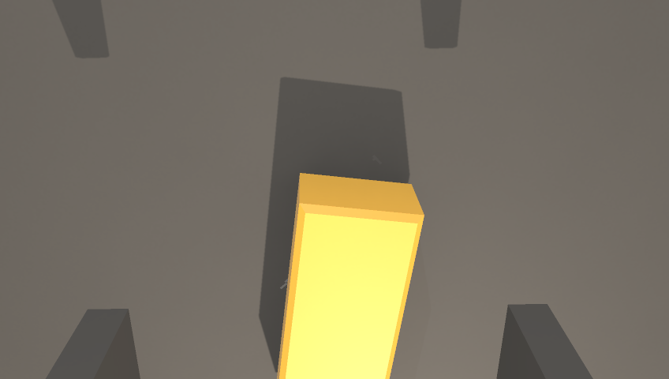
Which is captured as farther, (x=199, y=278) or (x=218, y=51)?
(x=199, y=278)

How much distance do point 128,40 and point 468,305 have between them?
0.11 metres

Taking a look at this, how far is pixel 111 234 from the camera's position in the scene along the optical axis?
0.14 metres

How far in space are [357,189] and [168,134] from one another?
0.147ft

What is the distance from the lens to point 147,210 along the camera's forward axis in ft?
0.46

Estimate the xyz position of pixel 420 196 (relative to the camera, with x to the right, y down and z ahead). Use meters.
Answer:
(0.021, 0.002, 0.141)

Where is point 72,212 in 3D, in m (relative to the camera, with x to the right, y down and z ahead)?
(-0.063, 0.006, 0.139)

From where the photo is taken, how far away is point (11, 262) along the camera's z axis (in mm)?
143

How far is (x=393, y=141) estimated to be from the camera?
0.14 meters

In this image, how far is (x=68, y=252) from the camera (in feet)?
0.47

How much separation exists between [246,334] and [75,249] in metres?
0.05

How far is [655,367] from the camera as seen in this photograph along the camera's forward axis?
0.17m

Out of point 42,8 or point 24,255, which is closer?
point 42,8

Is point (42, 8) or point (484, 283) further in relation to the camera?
point (484, 283)

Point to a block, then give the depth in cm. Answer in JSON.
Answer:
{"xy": [348, 277], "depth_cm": 12.7}

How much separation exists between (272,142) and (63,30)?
0.163 ft

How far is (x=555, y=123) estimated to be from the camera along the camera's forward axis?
0.14m

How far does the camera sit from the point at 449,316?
156 mm
